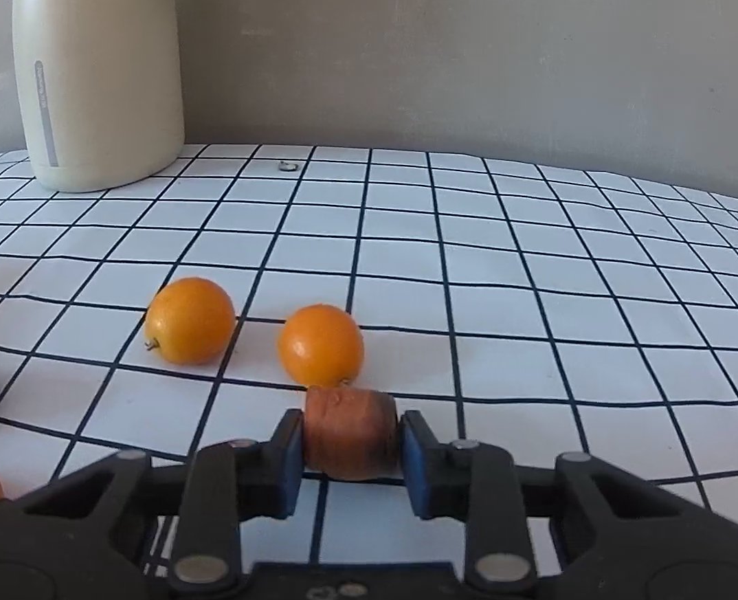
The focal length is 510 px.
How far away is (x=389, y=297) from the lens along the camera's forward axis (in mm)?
246

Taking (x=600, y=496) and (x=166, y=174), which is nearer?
(x=600, y=496)

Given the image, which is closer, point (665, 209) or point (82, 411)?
point (82, 411)

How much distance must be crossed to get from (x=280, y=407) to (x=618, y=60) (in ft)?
1.323

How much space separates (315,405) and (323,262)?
14.1cm

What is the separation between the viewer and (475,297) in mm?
250

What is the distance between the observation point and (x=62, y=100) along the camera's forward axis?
28.6 centimetres

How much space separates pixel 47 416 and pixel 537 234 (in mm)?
286

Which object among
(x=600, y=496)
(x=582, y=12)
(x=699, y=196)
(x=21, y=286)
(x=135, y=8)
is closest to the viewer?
(x=600, y=496)

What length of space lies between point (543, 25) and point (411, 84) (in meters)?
0.127

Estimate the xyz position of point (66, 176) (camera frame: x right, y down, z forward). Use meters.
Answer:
(-0.220, -0.090, 0.319)

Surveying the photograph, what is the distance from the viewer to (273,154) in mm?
397

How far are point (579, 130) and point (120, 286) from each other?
39.0cm

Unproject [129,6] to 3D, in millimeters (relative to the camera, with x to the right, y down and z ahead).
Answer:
(-160, -198, 277)

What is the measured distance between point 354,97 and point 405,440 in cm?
35.9

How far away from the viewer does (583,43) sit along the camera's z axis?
37.3 cm

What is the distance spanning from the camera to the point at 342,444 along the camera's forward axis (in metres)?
0.130

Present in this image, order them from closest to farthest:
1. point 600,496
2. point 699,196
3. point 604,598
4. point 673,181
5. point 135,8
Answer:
point 604,598
point 600,496
point 135,8
point 699,196
point 673,181

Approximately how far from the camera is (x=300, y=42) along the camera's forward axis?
390mm

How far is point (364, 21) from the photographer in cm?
37.8

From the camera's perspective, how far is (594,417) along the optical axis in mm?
187

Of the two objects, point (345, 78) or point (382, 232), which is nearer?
point (382, 232)

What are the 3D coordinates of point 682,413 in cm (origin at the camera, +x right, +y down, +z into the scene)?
(13.6, 4.9, 18.8)
